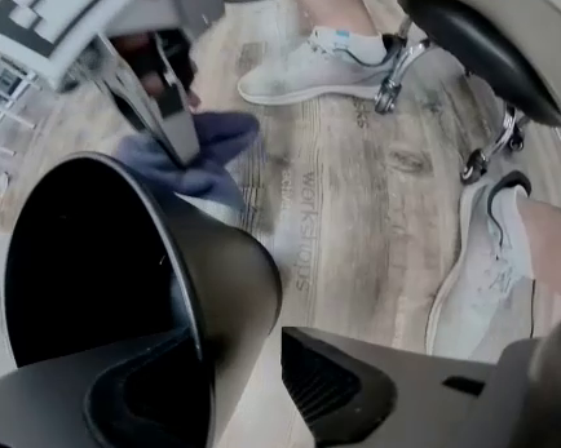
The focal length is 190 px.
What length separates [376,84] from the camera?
31.3cm

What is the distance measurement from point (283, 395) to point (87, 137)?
861 mm

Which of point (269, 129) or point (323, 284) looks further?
point (269, 129)

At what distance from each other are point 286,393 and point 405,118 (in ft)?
1.743

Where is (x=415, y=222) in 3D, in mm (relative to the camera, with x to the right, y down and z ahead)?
(219, -4, 296)

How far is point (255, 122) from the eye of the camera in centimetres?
21.2

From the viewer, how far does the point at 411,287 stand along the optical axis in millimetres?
277

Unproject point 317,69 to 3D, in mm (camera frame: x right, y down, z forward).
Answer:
(73, -265, 293)

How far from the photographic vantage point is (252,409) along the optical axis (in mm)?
254

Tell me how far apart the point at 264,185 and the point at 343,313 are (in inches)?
9.43

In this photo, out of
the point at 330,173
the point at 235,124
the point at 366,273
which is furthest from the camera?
the point at 330,173

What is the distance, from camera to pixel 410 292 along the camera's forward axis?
27.6 centimetres

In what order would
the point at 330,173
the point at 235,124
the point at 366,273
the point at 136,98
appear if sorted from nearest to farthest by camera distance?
the point at 136,98, the point at 235,124, the point at 366,273, the point at 330,173

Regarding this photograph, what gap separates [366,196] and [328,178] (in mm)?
66

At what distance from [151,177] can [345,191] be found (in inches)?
10.85

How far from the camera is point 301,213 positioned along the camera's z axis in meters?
0.314

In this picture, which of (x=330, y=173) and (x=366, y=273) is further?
(x=330, y=173)

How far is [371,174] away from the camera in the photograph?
1.040ft

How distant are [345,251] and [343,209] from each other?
0.064m

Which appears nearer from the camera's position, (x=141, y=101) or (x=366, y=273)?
(x=141, y=101)

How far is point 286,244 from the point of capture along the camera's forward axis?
306mm

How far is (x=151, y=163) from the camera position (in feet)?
0.435

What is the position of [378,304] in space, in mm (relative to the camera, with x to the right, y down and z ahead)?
(151, 118, 277)
